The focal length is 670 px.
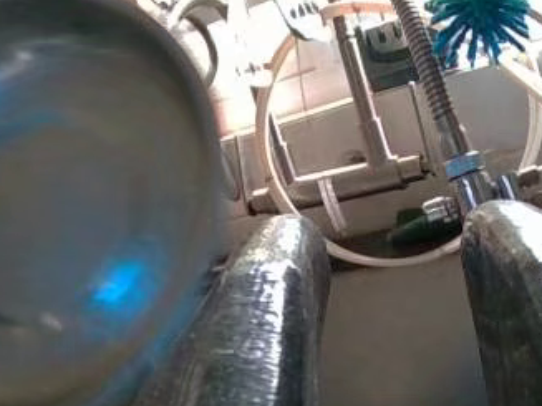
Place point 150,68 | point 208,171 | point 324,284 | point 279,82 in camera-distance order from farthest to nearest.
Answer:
point 279,82 > point 150,68 > point 208,171 > point 324,284

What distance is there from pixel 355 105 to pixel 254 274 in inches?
18.83

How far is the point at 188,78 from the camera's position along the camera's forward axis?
10.68 inches

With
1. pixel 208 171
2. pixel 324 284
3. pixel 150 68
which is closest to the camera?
pixel 324 284

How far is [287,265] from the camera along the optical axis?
2.91 inches

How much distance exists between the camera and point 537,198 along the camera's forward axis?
0.342 metres

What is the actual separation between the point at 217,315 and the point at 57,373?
7.98 inches

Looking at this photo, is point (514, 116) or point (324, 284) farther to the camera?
point (514, 116)

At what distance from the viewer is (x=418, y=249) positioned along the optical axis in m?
0.514

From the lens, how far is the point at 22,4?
0.307 metres

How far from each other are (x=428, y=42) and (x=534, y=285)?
31.7 centimetres

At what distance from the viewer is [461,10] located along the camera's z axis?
0.348 m

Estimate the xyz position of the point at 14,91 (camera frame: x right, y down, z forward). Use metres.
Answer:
(-0.115, -0.050, 0.317)

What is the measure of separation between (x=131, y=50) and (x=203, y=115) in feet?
0.186

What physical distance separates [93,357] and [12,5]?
6.37 inches

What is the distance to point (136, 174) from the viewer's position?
0.948 ft

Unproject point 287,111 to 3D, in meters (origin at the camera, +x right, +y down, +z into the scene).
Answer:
(0.017, -0.086, 0.632)

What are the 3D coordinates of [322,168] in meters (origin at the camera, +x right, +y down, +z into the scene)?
(0.049, -0.033, 0.626)

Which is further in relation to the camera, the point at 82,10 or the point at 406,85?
the point at 406,85

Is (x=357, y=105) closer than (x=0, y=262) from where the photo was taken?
No

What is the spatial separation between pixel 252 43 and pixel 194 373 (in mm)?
530

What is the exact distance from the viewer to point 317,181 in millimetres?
567

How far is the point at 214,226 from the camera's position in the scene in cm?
24.2
